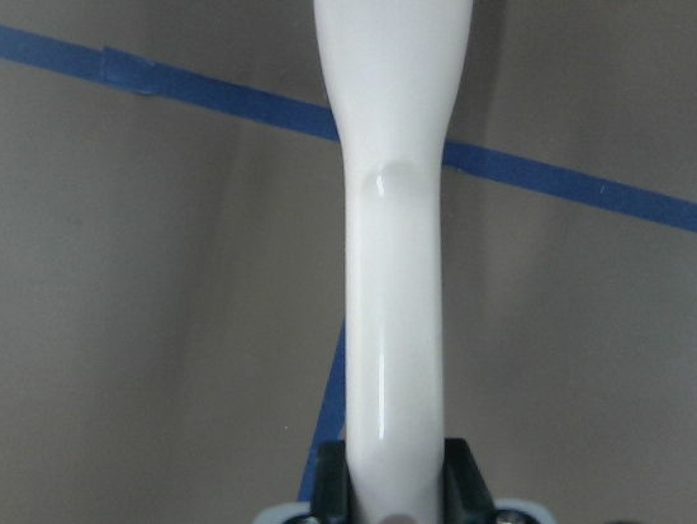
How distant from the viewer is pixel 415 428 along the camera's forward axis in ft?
0.47

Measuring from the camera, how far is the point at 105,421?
21.8 cm

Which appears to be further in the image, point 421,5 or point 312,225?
point 312,225

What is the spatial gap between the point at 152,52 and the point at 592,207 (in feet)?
0.52

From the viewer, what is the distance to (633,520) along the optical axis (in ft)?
0.77

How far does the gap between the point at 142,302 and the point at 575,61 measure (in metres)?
0.17

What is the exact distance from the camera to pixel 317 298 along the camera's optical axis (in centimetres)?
21.0

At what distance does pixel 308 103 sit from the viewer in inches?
7.61

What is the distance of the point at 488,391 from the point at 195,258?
0.12 meters

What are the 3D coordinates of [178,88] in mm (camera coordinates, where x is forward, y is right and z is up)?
(191, -56, 57)

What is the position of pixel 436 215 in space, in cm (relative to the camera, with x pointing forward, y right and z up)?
(15.1, 2.3, 1.2)

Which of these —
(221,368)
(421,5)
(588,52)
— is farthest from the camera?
(221,368)

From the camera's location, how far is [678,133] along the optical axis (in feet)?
0.66

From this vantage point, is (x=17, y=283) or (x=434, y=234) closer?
(x=434, y=234)

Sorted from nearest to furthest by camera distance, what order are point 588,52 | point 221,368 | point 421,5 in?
point 421,5, point 588,52, point 221,368

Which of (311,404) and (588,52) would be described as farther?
(311,404)

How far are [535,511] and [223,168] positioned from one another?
0.14 m

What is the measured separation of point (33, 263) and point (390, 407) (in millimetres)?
138

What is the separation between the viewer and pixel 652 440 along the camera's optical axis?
0.23m

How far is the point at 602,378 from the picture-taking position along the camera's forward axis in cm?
22.1

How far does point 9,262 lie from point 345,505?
14.9 centimetres

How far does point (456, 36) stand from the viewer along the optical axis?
6.13 inches

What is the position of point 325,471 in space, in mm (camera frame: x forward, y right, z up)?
(139, -6, -50)
